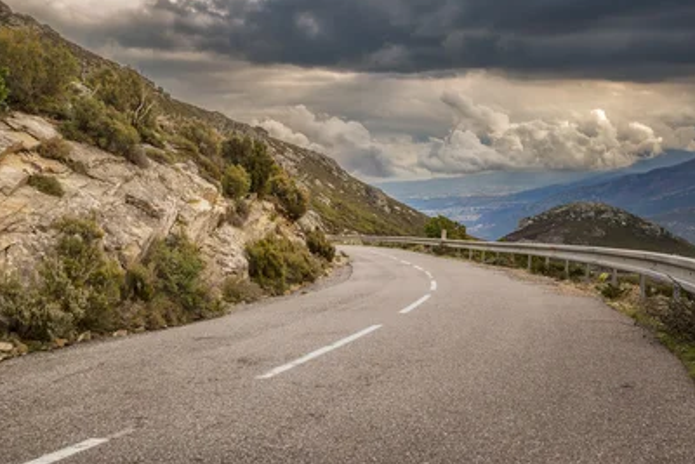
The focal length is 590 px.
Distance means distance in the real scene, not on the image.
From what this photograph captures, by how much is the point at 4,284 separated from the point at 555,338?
25.3 feet

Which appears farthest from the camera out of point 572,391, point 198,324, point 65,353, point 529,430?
point 198,324

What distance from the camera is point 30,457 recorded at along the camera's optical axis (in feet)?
13.4

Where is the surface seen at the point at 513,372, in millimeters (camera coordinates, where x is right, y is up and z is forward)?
(1737, -1459, 6199)

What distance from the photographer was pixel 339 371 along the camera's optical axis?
249 inches

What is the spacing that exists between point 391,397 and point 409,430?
0.87 m

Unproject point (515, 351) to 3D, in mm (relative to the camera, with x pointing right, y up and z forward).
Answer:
(2052, -1453, 7231)

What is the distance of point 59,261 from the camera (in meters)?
9.47

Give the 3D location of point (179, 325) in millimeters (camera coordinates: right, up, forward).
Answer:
(-2804, -1556, 10207)

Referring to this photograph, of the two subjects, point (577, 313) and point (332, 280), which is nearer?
point (577, 313)

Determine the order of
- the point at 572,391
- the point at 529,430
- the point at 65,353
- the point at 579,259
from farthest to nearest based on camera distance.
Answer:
the point at 579,259 → the point at 65,353 → the point at 572,391 → the point at 529,430

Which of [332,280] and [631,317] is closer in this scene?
[631,317]

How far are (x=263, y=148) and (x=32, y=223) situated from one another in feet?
42.4

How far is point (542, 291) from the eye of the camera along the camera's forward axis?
14896mm

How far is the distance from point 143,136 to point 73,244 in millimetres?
7012

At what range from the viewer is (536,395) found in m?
5.35

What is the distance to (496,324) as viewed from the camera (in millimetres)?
9361

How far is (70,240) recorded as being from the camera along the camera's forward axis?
996 cm

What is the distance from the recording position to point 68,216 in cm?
1058

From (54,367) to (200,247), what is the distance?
24.2 ft

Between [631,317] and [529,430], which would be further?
[631,317]

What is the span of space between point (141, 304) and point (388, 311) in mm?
4334

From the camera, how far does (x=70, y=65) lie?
13.3m
